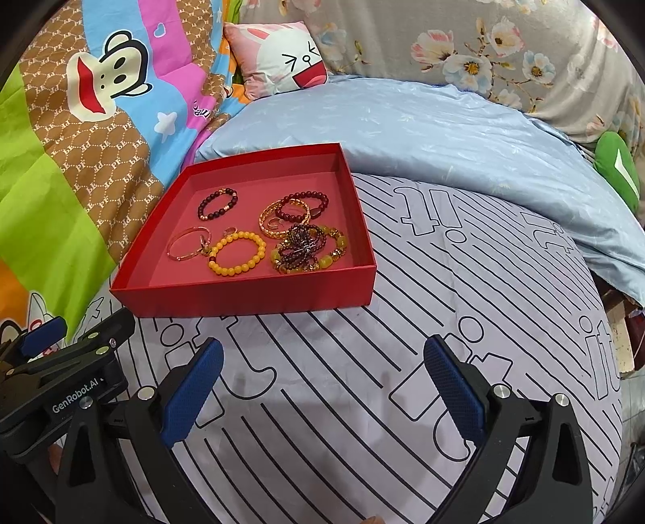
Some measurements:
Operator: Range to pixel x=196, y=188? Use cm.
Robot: About 34.8 centimeters from the camera.
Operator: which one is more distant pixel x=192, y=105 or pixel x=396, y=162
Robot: Probably pixel x=192, y=105.
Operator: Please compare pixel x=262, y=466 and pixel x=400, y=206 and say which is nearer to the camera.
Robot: Pixel x=262, y=466 is the nearer one.
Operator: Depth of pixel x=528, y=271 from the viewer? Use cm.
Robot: About 21.4 centimeters.
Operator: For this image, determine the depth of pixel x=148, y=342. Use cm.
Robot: It's 18.9 centimeters away.
